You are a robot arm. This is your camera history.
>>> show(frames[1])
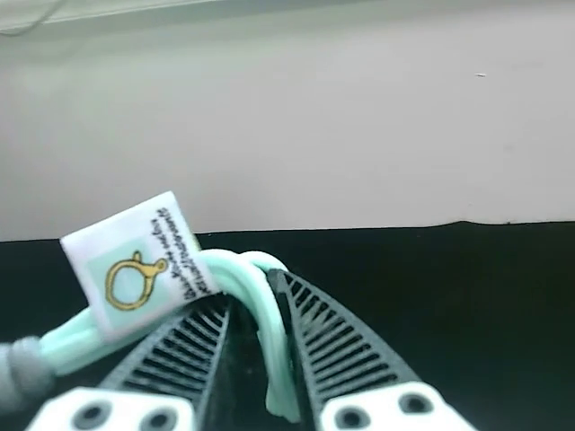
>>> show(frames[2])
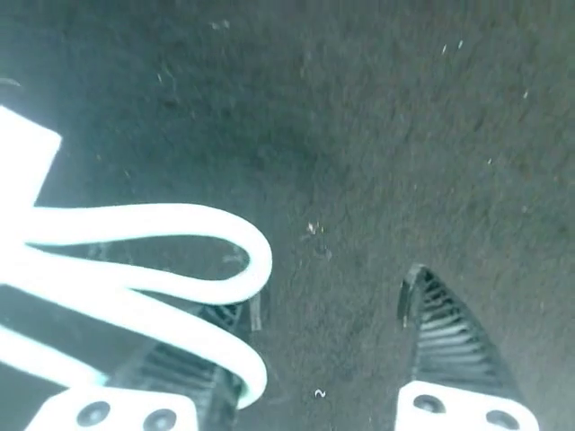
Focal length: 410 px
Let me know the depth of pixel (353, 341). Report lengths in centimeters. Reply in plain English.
Depth: 19.1 centimeters.
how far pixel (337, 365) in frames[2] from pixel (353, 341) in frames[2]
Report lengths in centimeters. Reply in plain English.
Straight line: 1.4 centimeters.
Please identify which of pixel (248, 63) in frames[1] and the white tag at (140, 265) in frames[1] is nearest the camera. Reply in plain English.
The white tag at (140, 265) in frames[1] is closer to the camera.
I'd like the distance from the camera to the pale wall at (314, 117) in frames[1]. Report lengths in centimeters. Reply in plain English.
The pale wall at (314, 117) in frames[1] sits about 39.9 centimeters away.
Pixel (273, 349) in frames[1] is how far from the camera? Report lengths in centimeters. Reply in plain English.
Roughly 11.2 centimeters.
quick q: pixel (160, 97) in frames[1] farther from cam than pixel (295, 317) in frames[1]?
Yep.
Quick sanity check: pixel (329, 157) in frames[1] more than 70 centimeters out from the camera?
Nope.
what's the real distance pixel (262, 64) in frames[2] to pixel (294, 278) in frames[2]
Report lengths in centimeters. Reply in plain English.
Roughly 9.8 centimeters in a straight line.
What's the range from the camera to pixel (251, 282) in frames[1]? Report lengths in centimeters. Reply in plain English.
The camera is 11.5 centimeters from pixel (251, 282) in frames[1].
